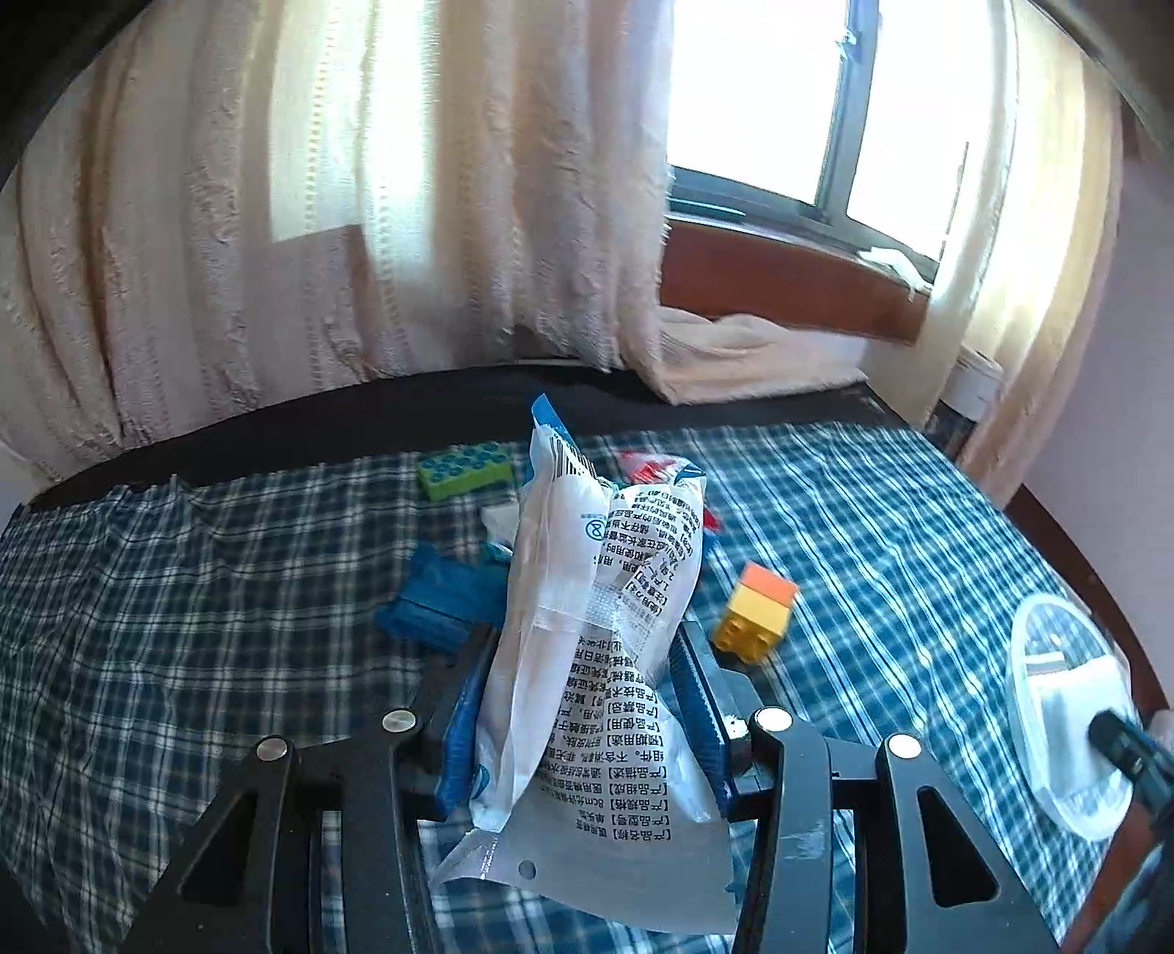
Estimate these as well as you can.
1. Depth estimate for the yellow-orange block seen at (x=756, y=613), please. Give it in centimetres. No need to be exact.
21 cm
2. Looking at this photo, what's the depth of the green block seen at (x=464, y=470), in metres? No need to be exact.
0.29 m
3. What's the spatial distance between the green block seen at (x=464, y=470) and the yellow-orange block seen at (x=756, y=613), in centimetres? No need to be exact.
20 cm
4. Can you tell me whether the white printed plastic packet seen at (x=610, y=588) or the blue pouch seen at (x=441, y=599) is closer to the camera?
the white printed plastic packet
